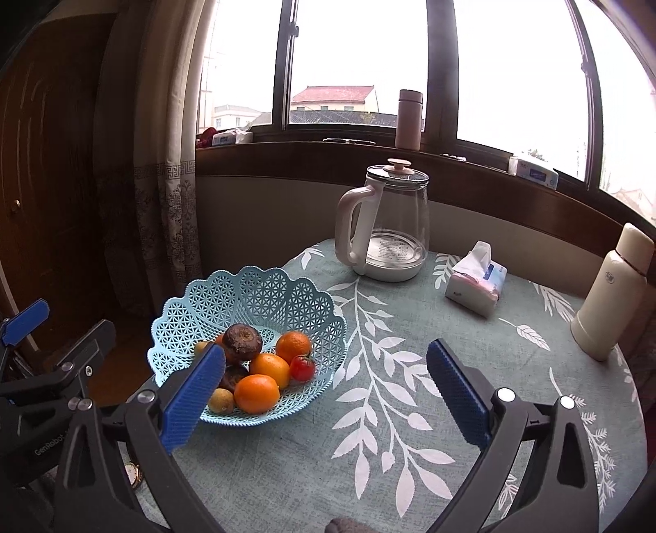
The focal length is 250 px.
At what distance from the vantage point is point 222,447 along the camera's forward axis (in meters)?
0.178

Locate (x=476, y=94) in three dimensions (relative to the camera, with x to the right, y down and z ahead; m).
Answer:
(0.443, -0.521, 0.507)

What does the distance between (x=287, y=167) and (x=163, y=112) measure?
0.570 meters

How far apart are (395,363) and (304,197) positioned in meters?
0.555

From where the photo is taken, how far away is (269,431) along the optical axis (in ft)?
0.670

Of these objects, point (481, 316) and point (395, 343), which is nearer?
point (395, 343)

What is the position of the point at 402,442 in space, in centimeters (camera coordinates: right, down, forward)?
(7.4, 16.7, 19.6)

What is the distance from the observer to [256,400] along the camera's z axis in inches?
7.56

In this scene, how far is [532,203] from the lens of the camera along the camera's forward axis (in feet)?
1.464

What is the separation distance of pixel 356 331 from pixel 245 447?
0.203m

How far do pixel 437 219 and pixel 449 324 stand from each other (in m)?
0.334

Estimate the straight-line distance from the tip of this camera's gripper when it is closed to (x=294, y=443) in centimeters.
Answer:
14.5

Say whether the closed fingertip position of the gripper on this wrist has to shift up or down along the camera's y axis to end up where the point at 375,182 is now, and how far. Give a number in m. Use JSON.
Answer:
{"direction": "up", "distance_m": 0.177}

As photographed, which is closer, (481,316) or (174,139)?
(481,316)

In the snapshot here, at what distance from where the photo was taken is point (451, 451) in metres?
0.180

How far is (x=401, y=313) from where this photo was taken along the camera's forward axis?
1.182 feet

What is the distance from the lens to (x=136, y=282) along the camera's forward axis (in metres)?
1.152

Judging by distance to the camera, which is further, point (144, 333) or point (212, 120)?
point (144, 333)

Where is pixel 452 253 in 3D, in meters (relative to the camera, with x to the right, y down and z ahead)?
(0.327, -0.046, 0.592)

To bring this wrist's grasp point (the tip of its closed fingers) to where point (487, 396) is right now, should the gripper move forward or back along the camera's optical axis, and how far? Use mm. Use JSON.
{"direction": "back", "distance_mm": 63}

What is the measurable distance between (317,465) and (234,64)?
1.258 metres

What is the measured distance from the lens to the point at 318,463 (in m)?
0.179

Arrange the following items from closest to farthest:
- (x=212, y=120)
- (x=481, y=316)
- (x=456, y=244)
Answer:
(x=481, y=316), (x=456, y=244), (x=212, y=120)

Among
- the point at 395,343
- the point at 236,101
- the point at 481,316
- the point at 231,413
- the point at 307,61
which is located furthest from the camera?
the point at 236,101

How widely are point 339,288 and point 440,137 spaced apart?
0.556 meters

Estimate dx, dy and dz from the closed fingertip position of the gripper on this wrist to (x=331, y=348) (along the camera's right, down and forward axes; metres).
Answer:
(0.005, 0.046, 0.131)

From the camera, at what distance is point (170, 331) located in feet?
0.816
